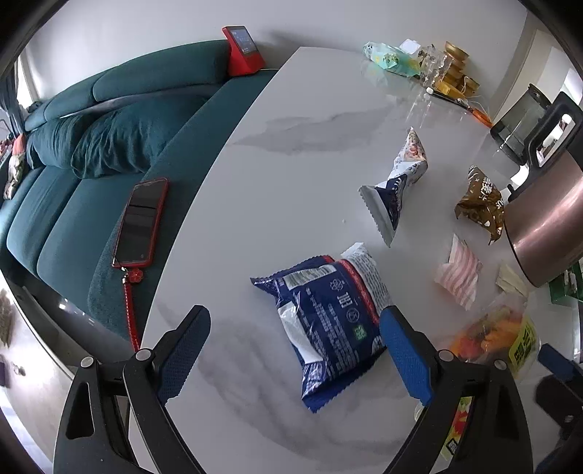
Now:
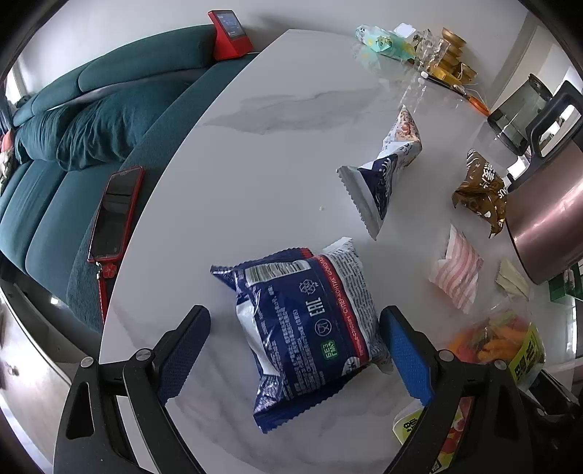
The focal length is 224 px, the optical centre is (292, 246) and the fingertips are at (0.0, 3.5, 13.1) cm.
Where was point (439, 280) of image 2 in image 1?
[443, 281]
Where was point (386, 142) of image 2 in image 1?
[396, 162]
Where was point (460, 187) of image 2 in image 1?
[461, 200]
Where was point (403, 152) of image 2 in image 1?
[411, 172]
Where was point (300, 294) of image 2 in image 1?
[332, 291]
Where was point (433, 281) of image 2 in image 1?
[438, 282]
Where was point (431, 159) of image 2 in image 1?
[436, 175]
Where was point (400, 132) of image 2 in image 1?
[409, 153]
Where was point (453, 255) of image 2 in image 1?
[455, 259]
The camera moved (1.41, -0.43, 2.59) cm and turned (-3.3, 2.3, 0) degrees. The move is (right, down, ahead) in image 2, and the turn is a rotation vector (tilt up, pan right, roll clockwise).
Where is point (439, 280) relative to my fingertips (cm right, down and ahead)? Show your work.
Same point in image 1: (443, 281)
Lens distortion: too large to triangulate
Depth ≈ 13.6 cm
Right of the camera ≈ 10.6 cm
Down from the camera ≈ 2.5 cm
Offset = (right, down, depth) - fingertips = (10.6, 2.5, 13.6) - (0.0, 3.5, 13.1) = (10.6, -1.0, 0.5) cm
Between the fingers? no
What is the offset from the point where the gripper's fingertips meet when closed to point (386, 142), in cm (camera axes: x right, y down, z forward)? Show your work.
Same point in image 1: (396, 162)
Lens distortion: too large to triangulate
Depth ≈ 17.5 cm
Right of the camera ≈ 8.4 cm
Down from the camera ≈ -9.4 cm
Offset = (right, down, depth) - fingertips = (8.4, -9.4, 17.5) - (0.0, 3.5, 13.1) = (8.4, -12.9, 4.4) cm
Between the fingers? no
